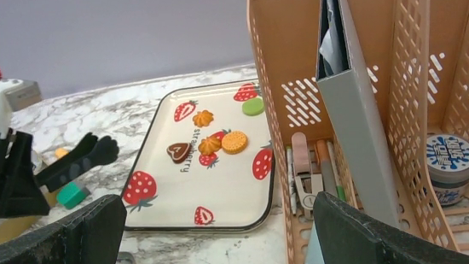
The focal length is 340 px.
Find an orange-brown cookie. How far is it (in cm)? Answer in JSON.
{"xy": [210, 145], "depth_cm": 61.4}
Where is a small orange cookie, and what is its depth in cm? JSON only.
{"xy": [236, 141], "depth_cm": 59.6}
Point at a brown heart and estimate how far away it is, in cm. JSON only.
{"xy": [179, 150], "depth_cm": 62.8}
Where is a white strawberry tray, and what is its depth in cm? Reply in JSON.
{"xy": [221, 190], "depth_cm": 54.4}
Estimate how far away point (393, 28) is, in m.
0.388
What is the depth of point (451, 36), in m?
0.399
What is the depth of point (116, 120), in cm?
76.7
